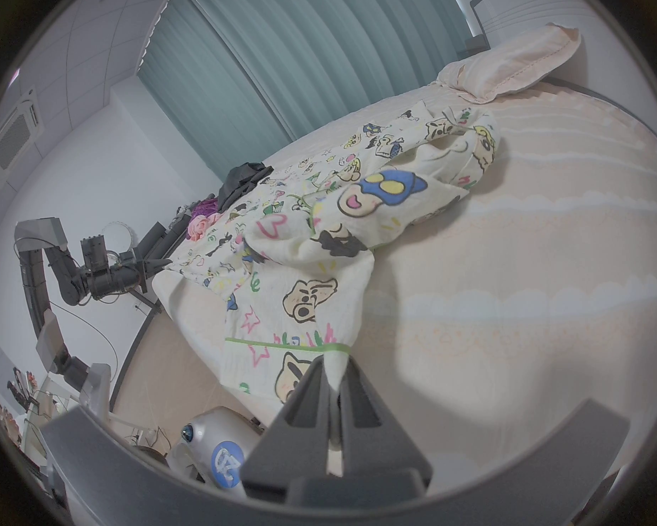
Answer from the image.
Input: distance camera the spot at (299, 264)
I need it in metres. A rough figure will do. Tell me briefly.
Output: Roughly 0.12 meters from the viewpoint.
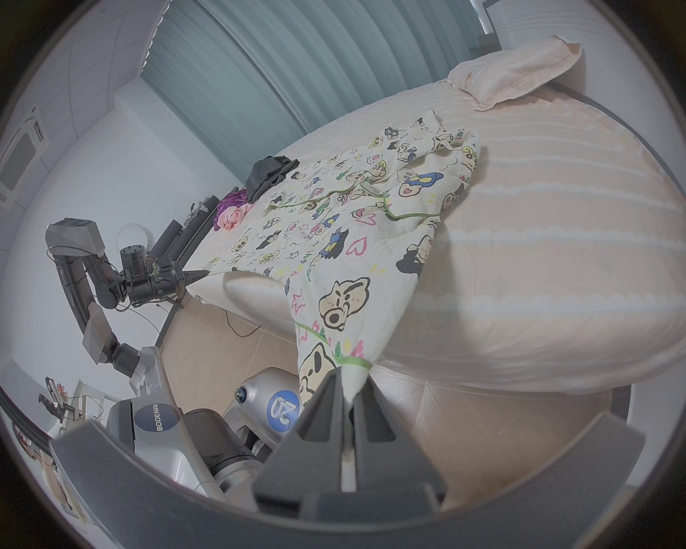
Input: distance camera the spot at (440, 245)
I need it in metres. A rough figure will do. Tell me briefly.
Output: Roughly 0.19 meters from the viewpoint.
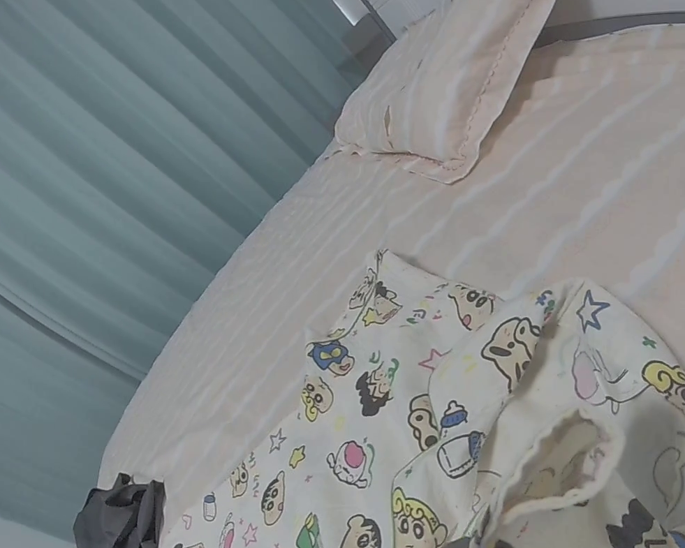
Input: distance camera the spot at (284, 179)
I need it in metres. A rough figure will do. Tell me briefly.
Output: Roughly 1.60 meters from the viewpoint.
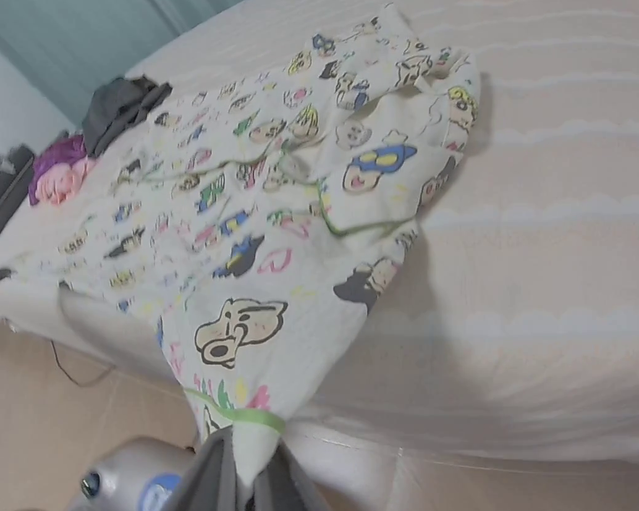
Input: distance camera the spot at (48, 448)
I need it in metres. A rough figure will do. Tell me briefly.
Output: Roughly 0.71 meters from the viewpoint.
